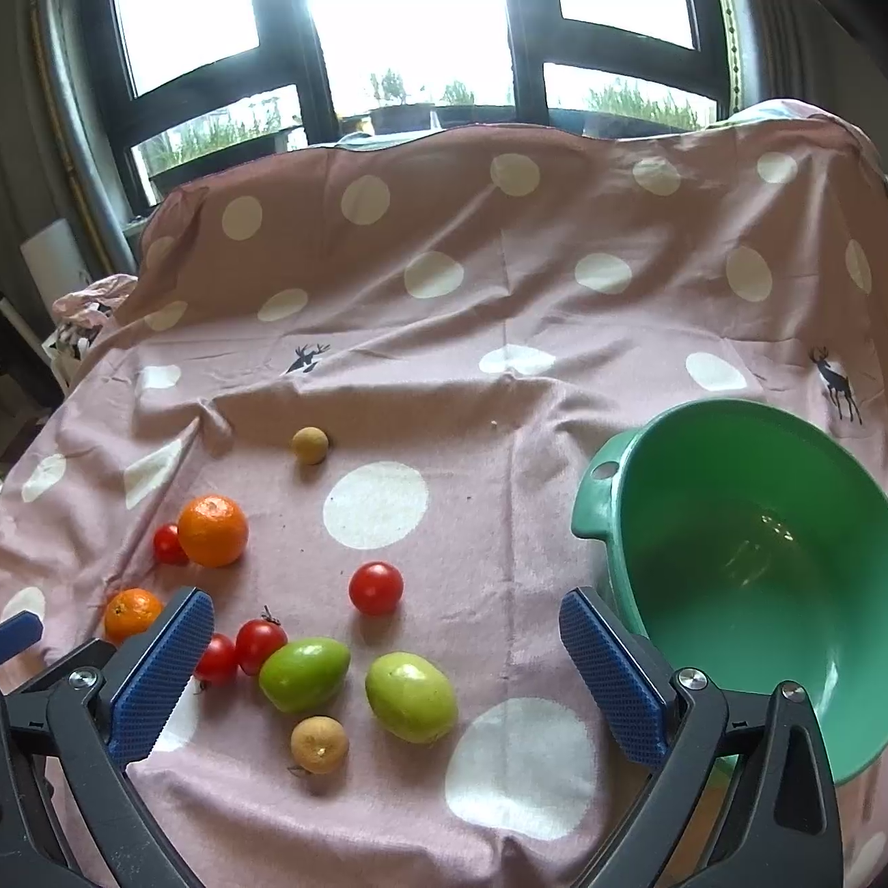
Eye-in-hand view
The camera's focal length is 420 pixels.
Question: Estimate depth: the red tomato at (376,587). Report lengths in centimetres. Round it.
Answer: 21 centimetres or so.

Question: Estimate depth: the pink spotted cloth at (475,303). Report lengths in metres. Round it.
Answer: It's about 0.39 metres away.

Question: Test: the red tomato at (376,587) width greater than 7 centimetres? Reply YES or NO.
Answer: NO.

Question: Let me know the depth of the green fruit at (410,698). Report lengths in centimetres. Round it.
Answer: 15 centimetres from the camera.

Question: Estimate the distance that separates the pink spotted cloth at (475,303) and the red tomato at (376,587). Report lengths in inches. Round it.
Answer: They're about 12 inches apart.

